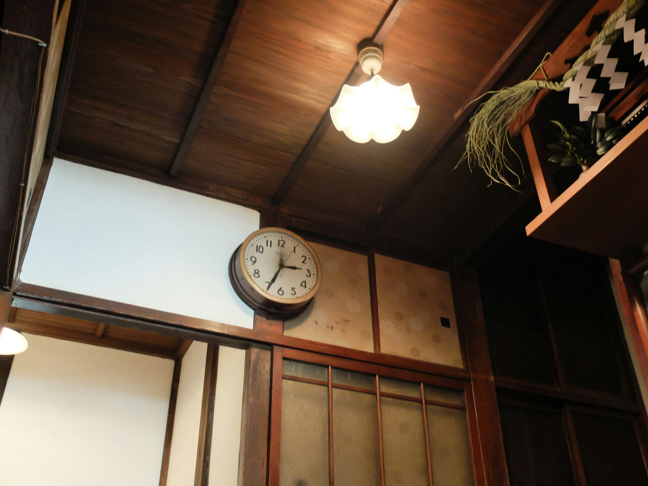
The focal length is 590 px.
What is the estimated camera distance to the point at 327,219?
13.1 ft

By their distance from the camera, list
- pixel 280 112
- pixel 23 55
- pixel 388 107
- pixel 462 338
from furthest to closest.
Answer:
pixel 462 338, pixel 280 112, pixel 388 107, pixel 23 55

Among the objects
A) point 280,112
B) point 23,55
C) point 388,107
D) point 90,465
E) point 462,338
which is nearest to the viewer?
point 23,55

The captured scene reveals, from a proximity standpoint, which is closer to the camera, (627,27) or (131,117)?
(627,27)

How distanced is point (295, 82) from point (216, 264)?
115cm

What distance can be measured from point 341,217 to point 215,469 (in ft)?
6.14

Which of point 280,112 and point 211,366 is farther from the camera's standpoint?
point 211,366

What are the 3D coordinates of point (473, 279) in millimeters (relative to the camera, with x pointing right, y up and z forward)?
(1082, -265, 4273)

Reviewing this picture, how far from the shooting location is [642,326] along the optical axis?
215 cm

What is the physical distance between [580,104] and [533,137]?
0.86 feet

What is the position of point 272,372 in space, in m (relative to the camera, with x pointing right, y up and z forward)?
(-0.29, -0.72, 3.28)

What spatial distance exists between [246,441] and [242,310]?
0.74 metres

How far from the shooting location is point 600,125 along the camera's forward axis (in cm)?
231

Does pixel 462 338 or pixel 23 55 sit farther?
pixel 462 338

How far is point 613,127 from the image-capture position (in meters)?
2.29

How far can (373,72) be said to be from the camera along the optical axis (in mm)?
2918

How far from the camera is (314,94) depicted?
323 cm

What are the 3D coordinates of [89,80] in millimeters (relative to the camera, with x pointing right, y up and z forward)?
(-1252, 867, 3145)

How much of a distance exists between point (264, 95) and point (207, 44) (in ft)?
1.37

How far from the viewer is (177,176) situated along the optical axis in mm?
3666

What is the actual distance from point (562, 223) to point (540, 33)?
121cm

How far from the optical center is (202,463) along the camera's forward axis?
4137 millimetres

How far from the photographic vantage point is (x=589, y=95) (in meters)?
2.43
